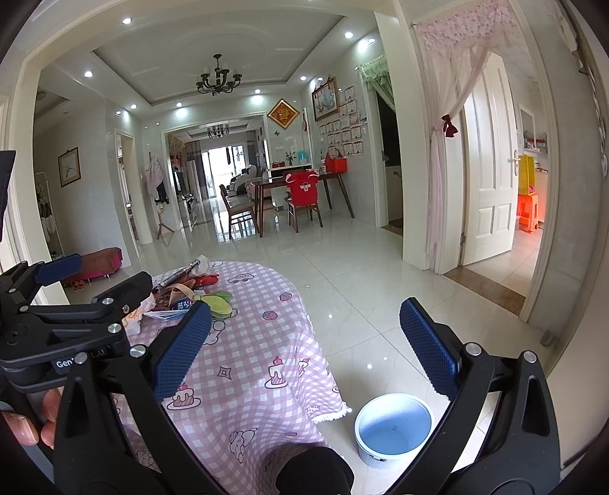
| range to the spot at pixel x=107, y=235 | 2.41 m. |
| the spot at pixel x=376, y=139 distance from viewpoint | 2.65 m. |
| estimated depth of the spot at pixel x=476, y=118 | 1.34 m. |
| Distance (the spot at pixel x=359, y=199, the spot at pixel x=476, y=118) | 2.04 m. |
